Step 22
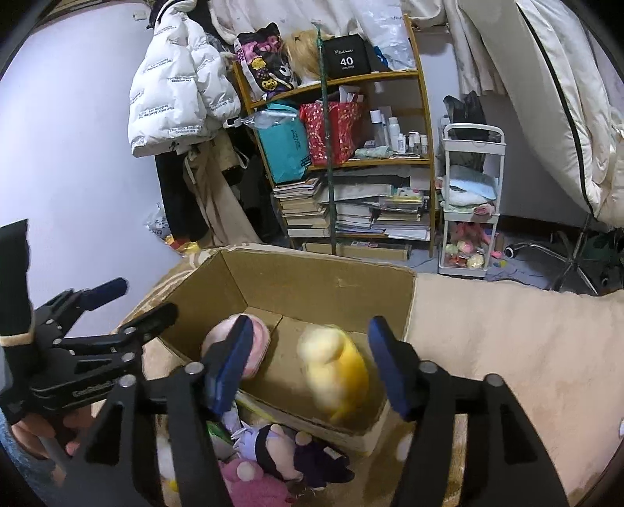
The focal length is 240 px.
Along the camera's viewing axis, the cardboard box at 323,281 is 254mm out.
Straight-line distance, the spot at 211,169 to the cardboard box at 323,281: 956mm.
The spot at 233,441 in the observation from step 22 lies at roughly 181mm from the camera.
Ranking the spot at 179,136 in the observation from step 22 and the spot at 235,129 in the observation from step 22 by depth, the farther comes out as the spot at 235,129 in the observation from step 22.
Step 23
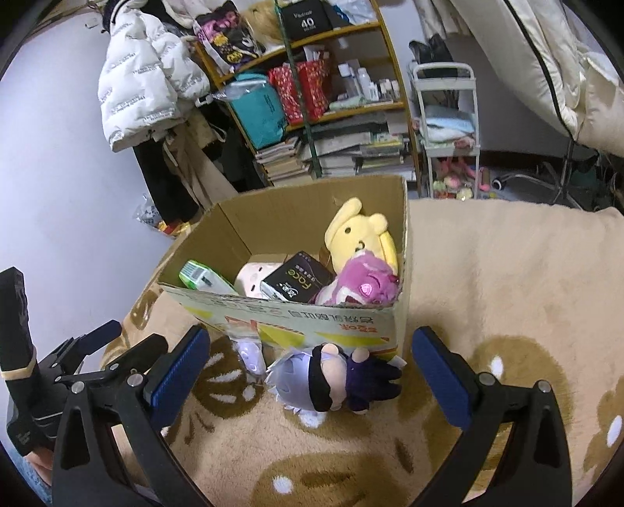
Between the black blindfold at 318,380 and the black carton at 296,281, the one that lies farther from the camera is the black carton.
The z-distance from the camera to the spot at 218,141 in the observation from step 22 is 948mm.
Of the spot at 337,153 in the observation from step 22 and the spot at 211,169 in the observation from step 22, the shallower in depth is the spot at 337,153 in the observation from step 22.
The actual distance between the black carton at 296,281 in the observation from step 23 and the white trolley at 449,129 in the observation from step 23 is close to 734mm.
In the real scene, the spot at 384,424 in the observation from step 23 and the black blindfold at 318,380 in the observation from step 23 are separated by 79mm, point to point.
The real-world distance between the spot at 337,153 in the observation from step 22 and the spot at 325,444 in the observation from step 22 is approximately 889mm.
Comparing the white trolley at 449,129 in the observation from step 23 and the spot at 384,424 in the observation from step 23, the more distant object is the white trolley at 449,129 in the observation from step 23.
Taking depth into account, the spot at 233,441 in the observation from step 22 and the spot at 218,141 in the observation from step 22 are 1107mm apart.
